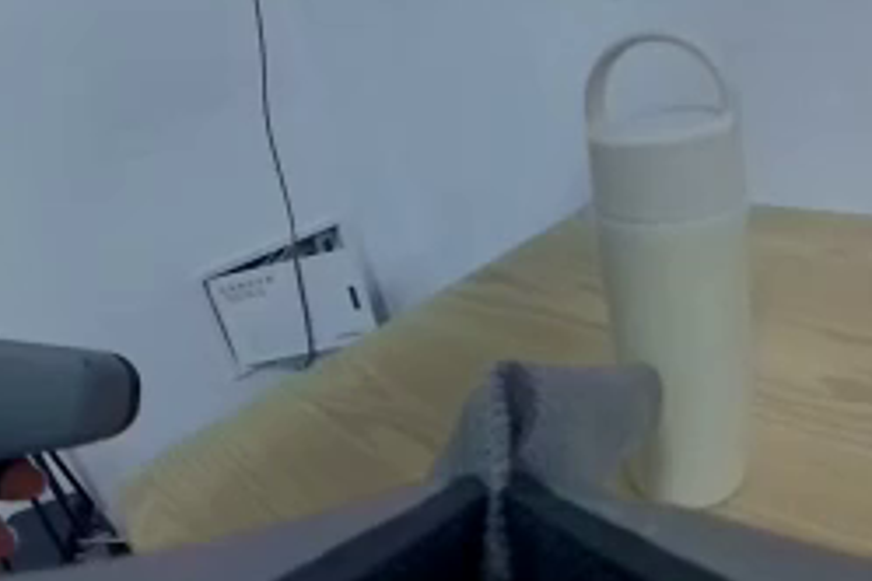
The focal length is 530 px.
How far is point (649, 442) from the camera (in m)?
0.22
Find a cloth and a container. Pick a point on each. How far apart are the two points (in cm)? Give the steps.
Cloth: pixel (544, 425), depth: about 12.3 cm
Container: pixel (667, 267), depth: about 18.4 cm
Difference across the image: about 6.0 cm
Depth difference = 18.4 - 12.3 = 6.1 cm
Distance = sqrt(difference across the image^2 + depth difference^2) = sqrt(6.0^2 + 6.1^2) = 8.6 cm
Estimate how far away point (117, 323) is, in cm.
80.5
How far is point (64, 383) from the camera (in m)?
0.11
